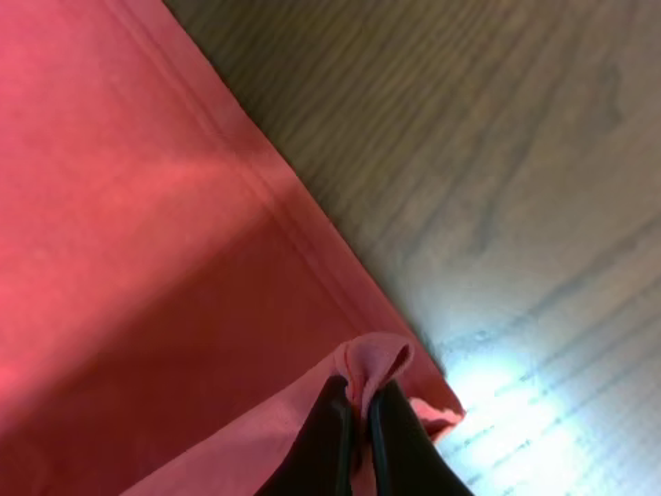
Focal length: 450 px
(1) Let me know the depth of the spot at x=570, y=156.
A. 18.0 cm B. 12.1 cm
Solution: A
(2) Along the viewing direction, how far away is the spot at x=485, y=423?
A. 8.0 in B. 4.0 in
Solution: A
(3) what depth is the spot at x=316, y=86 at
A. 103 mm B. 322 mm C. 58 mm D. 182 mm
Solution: D
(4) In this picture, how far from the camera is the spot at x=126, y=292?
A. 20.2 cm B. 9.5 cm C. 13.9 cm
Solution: A
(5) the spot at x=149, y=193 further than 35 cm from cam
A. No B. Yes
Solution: A
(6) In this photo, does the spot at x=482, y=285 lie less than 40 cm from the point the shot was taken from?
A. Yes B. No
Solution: A
